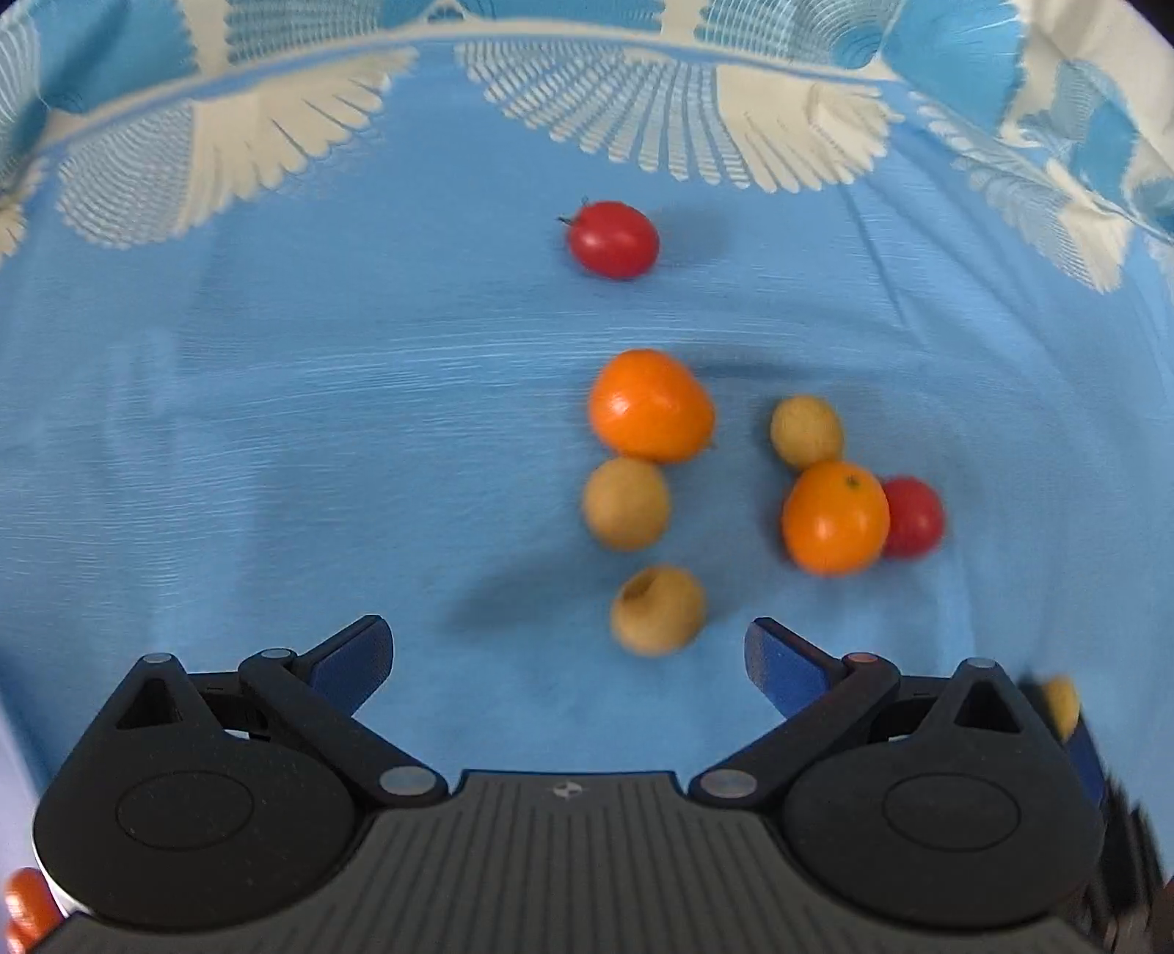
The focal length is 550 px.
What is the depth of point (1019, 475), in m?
0.18
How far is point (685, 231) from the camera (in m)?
0.20
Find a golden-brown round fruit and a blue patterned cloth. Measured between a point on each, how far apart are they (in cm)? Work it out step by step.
Golden-brown round fruit: at (625, 494), depth ≈ 15.5 cm
Blue patterned cloth: at (303, 336), depth ≈ 18.3 cm
Difference across the image ≈ 13.1 cm
Depth difference = 18.3 − 15.5 = 2.8 cm
Total distance = √(difference across the image² + depth difference²) = √(13.1² + 2.8²) = 13.4 cm
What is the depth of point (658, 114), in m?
0.23
